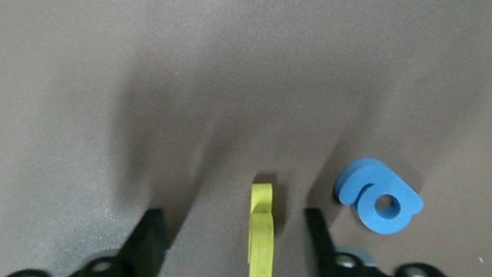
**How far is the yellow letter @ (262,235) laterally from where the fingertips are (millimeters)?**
12 mm to the right

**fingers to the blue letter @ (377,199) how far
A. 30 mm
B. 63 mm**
B.

